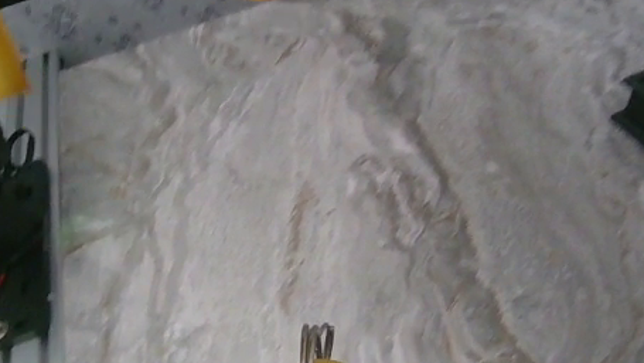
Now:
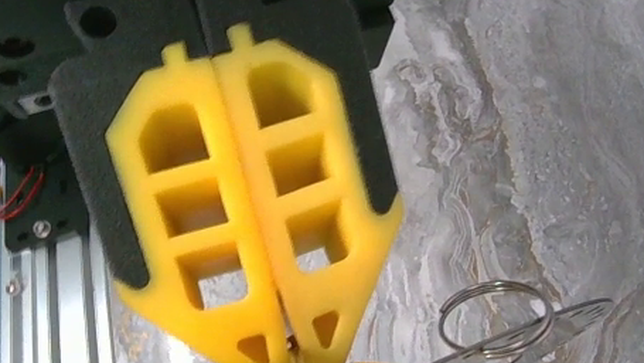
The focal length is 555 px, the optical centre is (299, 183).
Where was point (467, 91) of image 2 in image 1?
[425, 178]
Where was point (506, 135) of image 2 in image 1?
[465, 215]
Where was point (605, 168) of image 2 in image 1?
[562, 239]
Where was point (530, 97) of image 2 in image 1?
[484, 180]
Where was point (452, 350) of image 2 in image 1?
out of view
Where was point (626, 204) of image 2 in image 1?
[588, 272]
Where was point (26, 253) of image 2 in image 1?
out of view
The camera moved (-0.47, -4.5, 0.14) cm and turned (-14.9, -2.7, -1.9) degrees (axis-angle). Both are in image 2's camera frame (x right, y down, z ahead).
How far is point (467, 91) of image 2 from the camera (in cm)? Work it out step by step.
Match in image 1: (425, 178)
Lens distortion: small
Without the rotation = (425, 178) rotated by (14.9, 2.7, 1.9) degrees = (461, 34)
Shift in y = 34 - 91 = -57 px
Pixels from centre = 34 - 183 = -149 px
Depth = (focal length * move down - pixels from centre * move ahead) / shift = (555 * (-4.5) - (-149) * 0.14) / (-57) = (-2497.5 - (-20.86)) / (-57) = -2476.64 / (-57) = 43.4 cm
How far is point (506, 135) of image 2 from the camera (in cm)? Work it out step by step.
Match in image 1: (465, 215)
Lens distortion: small
Without the rotation = (465, 215) rotated by (14.9, 2.7, 1.9) degrees = (499, 75)
Shift in y = 75 - 135 = -60 px
Pixels from centre = 75 - 183 = -108 px
Depth = (focal length * move down - pixels from centre * move ahead) / shift = (555 * (-4.5) - (-108) * 0.14) / (-60) = (-2497.5 - (-15.12)) / (-60) = -2482.38 / (-60) = 41.4 cm
